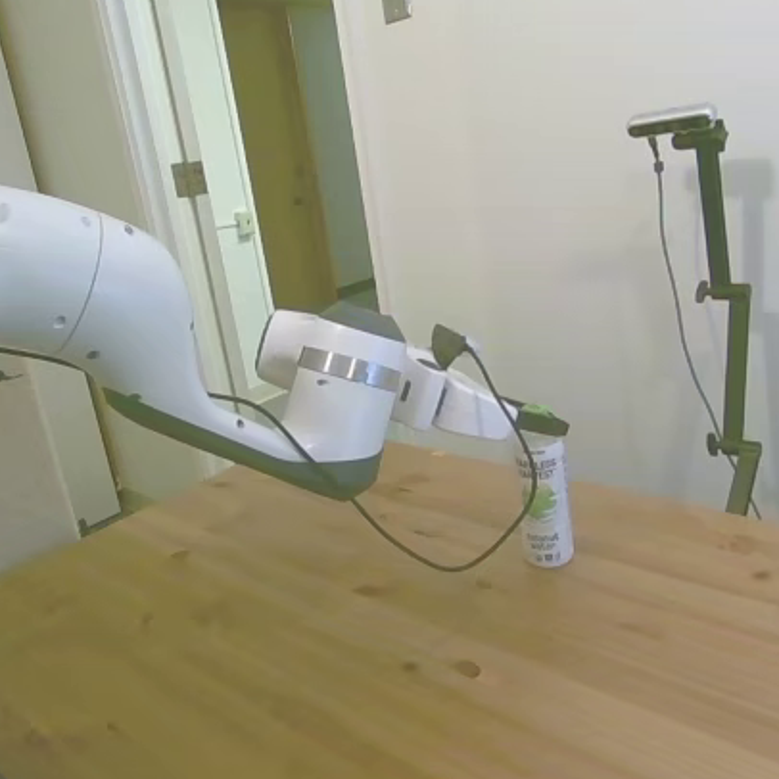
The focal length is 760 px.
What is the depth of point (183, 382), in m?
0.57
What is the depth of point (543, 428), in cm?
84.8
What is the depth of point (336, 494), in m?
0.68
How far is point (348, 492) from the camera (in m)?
0.68
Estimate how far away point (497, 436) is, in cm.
75.5
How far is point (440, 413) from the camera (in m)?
0.75
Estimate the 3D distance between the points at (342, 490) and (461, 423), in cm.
14.1
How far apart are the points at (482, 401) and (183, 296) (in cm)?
31.7
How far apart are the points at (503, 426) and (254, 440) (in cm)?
25.5
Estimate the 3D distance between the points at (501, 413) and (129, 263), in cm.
38.3
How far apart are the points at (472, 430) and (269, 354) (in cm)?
21.4
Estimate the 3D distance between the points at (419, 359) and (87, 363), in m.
0.33
